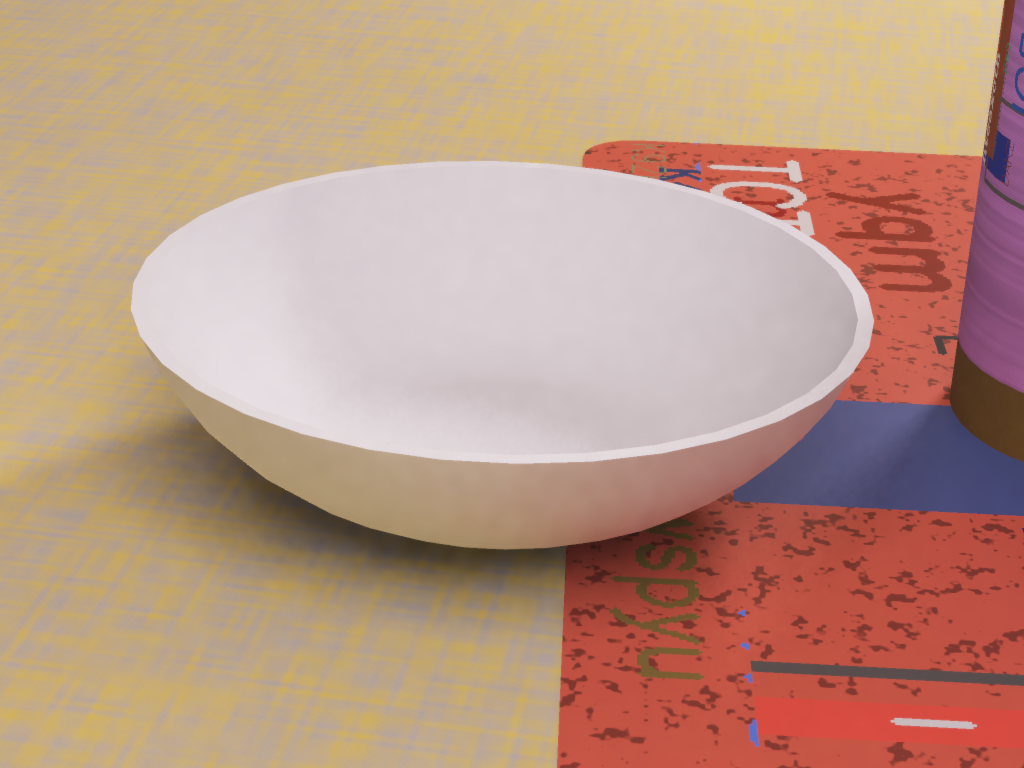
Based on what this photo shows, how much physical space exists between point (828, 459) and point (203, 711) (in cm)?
14.8

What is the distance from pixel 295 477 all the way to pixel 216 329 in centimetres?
6.9

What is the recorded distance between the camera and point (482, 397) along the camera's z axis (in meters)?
0.44

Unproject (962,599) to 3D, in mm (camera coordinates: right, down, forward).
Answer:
(82, 39, 382)

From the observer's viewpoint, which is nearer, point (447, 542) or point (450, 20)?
point (447, 542)

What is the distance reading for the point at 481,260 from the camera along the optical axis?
1.526 feet

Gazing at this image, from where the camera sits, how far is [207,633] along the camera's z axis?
0.36 m

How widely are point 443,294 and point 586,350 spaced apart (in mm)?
34

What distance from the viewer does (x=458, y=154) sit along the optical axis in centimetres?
58.4

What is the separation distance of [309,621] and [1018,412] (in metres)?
0.15

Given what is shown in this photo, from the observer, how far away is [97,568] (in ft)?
1.26

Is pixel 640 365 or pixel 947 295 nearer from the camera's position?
pixel 640 365

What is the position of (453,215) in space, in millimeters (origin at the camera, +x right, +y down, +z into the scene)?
(-13, -37, 466)

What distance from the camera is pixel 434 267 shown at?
0.46 m

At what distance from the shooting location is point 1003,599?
1.256 ft

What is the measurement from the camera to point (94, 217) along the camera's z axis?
0.53 meters

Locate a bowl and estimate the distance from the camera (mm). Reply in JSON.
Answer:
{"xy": [501, 345], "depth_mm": 457}
